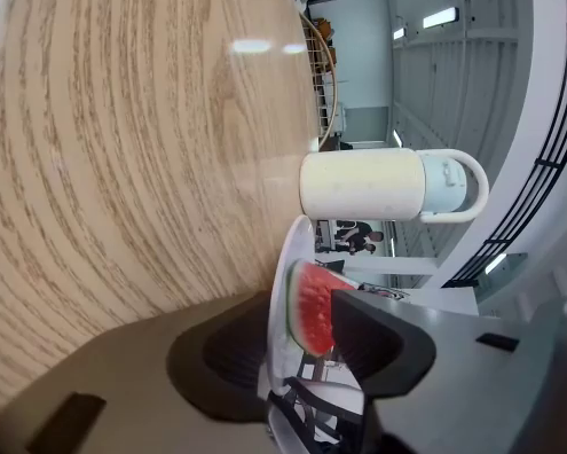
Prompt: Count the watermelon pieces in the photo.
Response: One

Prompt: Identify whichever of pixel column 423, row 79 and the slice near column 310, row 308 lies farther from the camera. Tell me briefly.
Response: Pixel column 423, row 79 is the farther one.

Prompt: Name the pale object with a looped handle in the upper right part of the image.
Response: It is a white bottle with a light blue section near its looped handle.

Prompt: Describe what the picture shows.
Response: A sideways wrist-camera view shows dark gripper fingers around a piece of watermelon on a white plate, beside a white bottle on a wood-grain table in a large indoor space.

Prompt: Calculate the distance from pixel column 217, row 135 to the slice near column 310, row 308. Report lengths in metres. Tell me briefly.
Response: Around 0.11 m, point to point.

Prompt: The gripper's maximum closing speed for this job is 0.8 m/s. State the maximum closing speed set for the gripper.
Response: 0.8 m/s

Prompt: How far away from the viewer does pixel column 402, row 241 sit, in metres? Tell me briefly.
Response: Estimated at 4.03 m.

